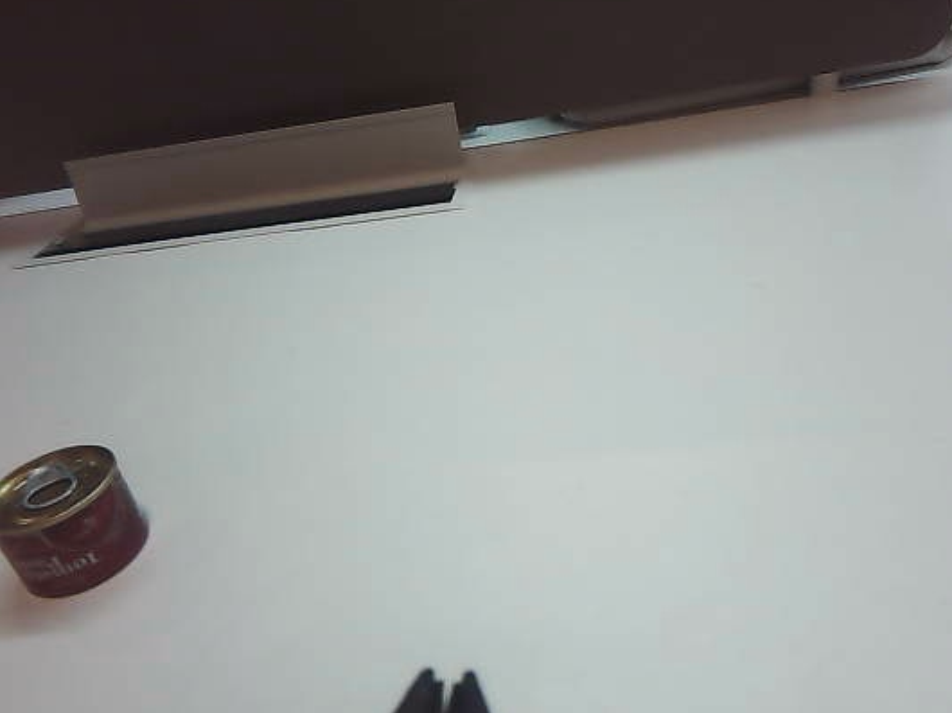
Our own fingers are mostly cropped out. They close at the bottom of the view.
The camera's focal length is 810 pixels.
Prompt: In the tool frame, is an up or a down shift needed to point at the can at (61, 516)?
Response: down

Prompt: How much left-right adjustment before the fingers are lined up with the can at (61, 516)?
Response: 17.5cm to the left

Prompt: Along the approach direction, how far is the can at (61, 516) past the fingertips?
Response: ~18.0cm

